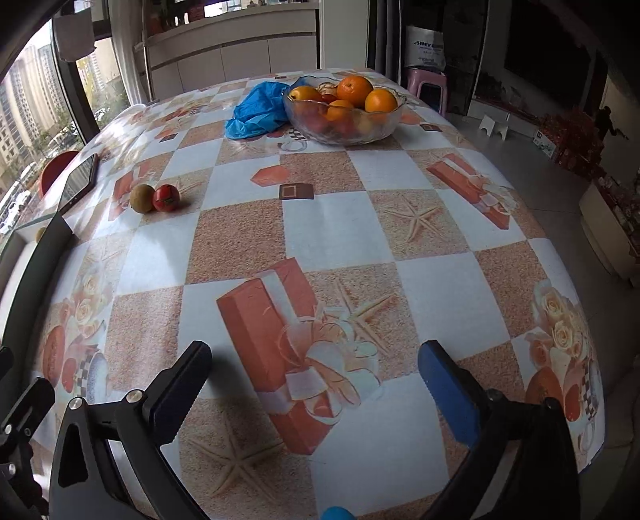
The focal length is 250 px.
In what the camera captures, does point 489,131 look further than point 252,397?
Yes

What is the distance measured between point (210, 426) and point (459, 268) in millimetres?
168

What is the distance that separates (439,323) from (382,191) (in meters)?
0.108

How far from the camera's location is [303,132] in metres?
0.217

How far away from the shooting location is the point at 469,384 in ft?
0.224

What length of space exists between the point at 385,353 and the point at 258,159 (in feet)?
0.638

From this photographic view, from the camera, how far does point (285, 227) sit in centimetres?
15.9

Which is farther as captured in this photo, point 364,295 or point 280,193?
point 280,193

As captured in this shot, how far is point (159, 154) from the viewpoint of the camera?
239 millimetres

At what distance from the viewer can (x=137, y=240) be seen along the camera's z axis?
6.26 inches

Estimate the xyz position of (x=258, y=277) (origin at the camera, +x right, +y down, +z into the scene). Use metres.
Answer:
(-0.032, 0.002, 0.138)

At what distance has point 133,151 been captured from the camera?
26.1cm

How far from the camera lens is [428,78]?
3.522 feet

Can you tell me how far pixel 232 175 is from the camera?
195 mm

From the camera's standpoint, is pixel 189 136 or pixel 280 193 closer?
pixel 280 193

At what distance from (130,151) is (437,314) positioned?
43.4 centimetres

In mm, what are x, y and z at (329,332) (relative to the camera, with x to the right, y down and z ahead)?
(8, 30, 120)
